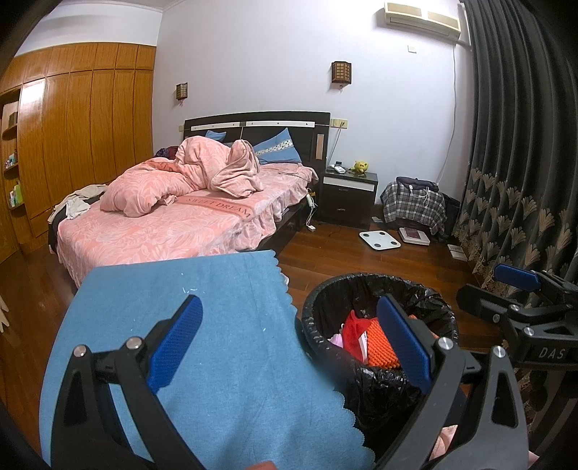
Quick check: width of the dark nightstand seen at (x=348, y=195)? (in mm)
Looks like 501 millimeters.
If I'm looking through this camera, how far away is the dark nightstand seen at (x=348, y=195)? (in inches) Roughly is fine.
Close to 76 inches.
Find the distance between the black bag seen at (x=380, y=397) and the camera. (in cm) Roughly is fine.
The camera is 25 centimeters from the black bag seen at (x=380, y=397).
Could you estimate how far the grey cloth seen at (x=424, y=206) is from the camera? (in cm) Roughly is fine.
Somewhere near 181 centimeters.
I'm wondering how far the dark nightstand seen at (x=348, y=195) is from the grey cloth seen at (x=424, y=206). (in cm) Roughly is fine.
~76 centimeters
